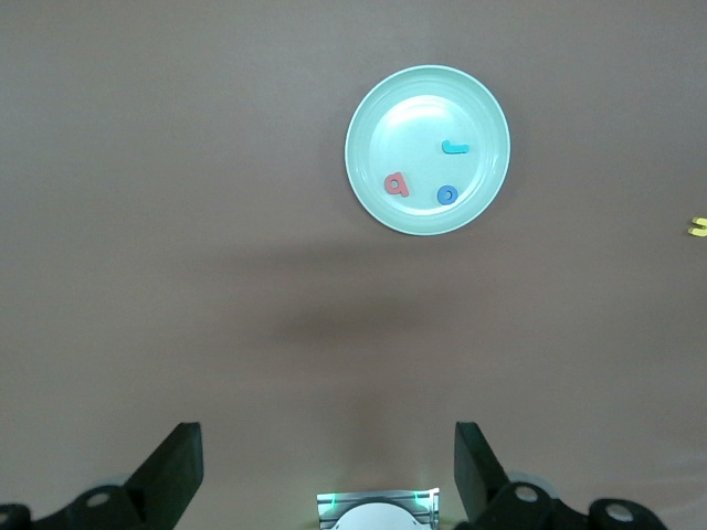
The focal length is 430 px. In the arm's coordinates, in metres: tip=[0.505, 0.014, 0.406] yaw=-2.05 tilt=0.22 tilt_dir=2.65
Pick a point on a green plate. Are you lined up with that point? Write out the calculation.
Green plate: pixel (428, 138)
Spot straight below the gripper: (349, 221)
Error right in the image ≈ 0.099 m
Error up in the image ≈ 0.102 m
Image right, in the arm's axes = (cos(yaw), sin(yaw)) = (cos(-2.05), sin(-2.05)) = (-0.461, -0.887)
Image up, in the arm's axes = (-sin(yaw), cos(yaw)) = (0.887, -0.461)
Move = error right · image right + error up · image up = 0.099 · (-0.461, -0.887) + 0.102 · (0.887, -0.461) = (0.045, -0.135) m
Target = tip + move = (0.505, 0.014) + (0.045, -0.135) = (0.550, -0.121) m
Distance to move = √(0.045² + (-0.135)²) = 0.142 m
Lined up (within 0.02 m)? 0.142 ≥ 0.02, so no
